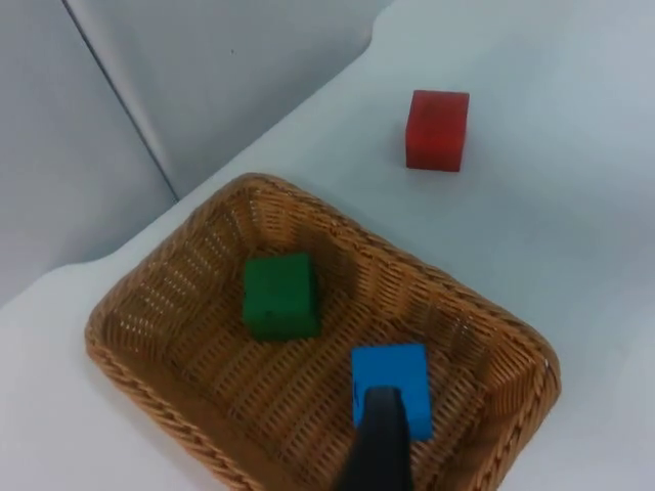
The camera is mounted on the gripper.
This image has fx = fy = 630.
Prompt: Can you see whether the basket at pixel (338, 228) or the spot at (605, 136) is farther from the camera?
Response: spot at (605, 136)

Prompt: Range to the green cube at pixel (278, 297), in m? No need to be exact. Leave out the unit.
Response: 0.45

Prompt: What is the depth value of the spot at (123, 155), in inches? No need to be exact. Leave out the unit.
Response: 22

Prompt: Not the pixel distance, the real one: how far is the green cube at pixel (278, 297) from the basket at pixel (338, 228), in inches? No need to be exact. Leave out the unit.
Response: 3

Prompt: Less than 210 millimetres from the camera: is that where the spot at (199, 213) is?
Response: No.

